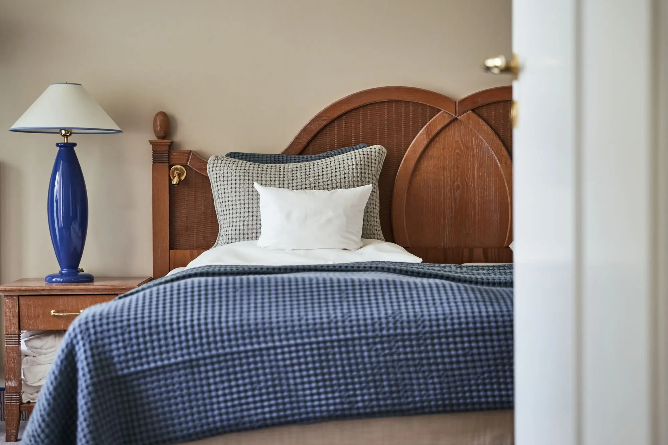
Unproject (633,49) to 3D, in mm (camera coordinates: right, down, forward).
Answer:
(340, -197, 614)

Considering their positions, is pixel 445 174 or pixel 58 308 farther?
pixel 445 174

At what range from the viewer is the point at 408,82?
2674 millimetres

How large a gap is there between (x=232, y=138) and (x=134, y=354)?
1707mm

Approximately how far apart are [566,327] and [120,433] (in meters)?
0.84

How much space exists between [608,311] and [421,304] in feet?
1.74

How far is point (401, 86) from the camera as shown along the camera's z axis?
2643 millimetres

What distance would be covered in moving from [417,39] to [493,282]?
1745 mm

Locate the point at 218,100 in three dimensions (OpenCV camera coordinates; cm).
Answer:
(-56, -59, 262)

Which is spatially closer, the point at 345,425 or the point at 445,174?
the point at 345,425

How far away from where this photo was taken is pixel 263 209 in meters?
2.19

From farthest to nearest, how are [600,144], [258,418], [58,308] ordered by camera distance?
[58,308] > [258,418] > [600,144]

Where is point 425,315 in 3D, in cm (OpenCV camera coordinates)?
(19, 19, 111)

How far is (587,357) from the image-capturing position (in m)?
0.67

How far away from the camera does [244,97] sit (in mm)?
2625

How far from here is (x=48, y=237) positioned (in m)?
2.56

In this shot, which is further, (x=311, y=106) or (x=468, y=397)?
(x=311, y=106)

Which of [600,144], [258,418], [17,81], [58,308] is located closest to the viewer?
[600,144]

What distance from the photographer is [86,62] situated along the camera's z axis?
256 centimetres

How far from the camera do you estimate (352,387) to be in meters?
1.08

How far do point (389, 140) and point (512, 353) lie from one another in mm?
1672

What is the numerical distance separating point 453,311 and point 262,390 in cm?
42

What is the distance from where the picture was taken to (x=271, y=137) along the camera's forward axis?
2.64m
